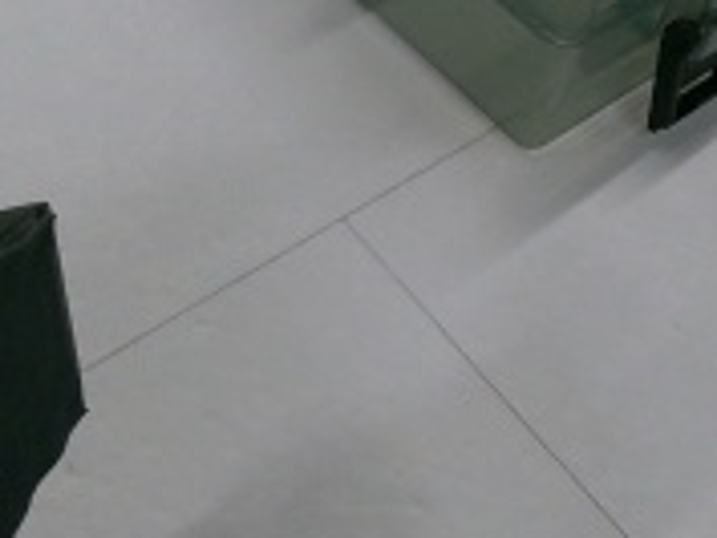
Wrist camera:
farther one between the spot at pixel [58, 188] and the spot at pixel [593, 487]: The spot at pixel [58, 188]
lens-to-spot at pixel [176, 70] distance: 18.8 centimeters
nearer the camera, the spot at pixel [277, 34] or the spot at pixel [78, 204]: The spot at pixel [78, 204]
